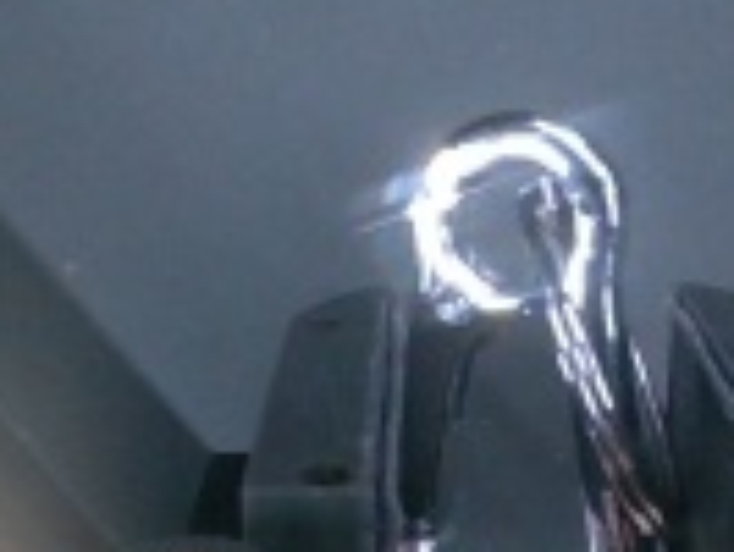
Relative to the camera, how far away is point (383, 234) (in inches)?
5.81

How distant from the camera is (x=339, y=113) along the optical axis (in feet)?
0.48

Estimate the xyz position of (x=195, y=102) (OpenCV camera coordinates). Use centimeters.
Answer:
(-2.1, -2.1, 14.9)

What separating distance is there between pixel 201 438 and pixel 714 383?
77mm

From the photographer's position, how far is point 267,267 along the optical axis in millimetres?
149

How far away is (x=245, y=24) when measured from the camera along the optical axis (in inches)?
5.85

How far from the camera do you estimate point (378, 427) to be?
8.4cm

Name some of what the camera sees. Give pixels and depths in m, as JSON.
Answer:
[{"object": "small silver S-shaped hook", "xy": [604, 389], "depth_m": 0.100}]

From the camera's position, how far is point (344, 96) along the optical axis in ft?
0.48

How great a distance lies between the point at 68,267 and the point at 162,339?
1.5 centimetres

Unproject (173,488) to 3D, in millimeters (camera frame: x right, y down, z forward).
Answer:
(-24, 26, 149)

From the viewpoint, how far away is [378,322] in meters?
0.10

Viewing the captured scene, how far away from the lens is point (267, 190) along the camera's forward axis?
0.487 feet
